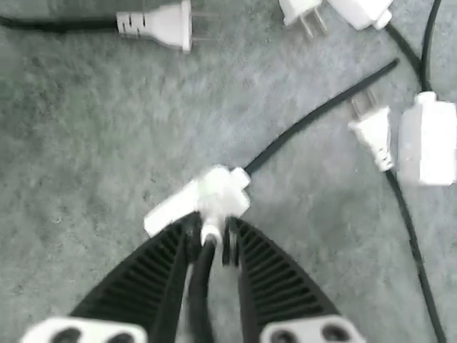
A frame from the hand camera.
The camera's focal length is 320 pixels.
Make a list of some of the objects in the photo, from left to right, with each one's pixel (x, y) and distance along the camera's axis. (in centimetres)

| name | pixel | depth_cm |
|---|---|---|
| black power cord | [61, 26] | 16.5 |
| black power cord | [256, 163] | 18.9 |
| black power cord | [391, 178] | 21.2 |
| black power cord | [394, 33] | 21.4 |
| black power cord | [425, 67] | 21.7 |
| white extension cord socket | [428, 137] | 19.0 |

